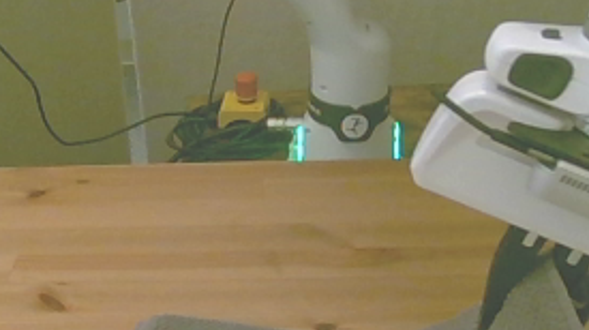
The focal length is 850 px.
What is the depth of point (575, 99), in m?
0.456
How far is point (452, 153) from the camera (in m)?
0.507
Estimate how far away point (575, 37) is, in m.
0.474
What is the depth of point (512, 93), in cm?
47.5
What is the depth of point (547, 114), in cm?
47.1
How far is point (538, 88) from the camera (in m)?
0.463
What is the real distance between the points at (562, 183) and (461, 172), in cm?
5.7
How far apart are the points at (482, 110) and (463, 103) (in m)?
0.013
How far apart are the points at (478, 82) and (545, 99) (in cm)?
3.7
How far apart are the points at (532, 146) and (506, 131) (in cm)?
1.7
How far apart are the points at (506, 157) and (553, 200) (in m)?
0.038
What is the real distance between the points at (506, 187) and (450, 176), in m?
0.033
